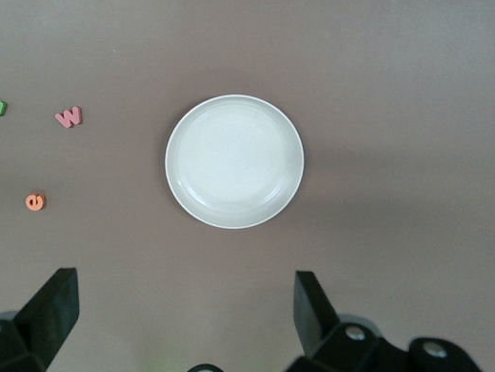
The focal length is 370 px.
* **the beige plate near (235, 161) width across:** 20.0 cm
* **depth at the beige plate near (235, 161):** 54.7 cm
